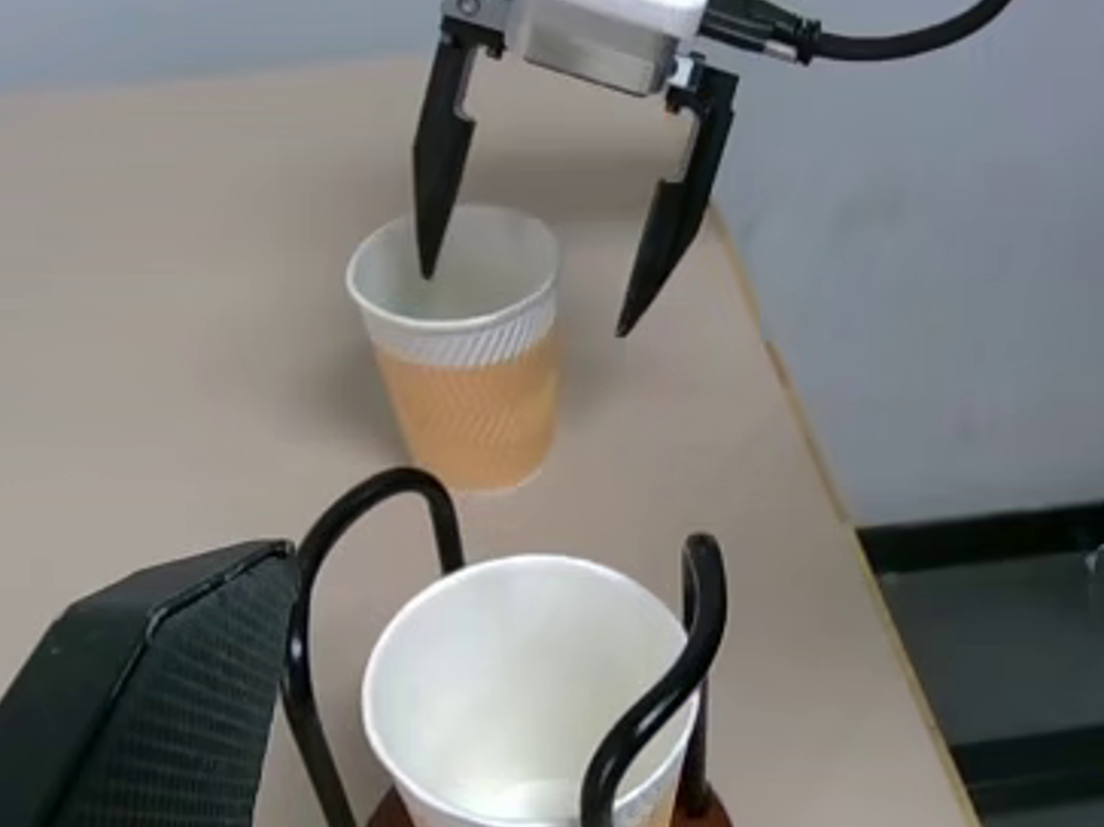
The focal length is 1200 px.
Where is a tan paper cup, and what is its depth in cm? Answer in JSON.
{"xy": [466, 351], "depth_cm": 39.1}
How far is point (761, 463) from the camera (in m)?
0.447
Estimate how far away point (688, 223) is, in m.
0.375
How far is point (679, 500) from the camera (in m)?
0.436
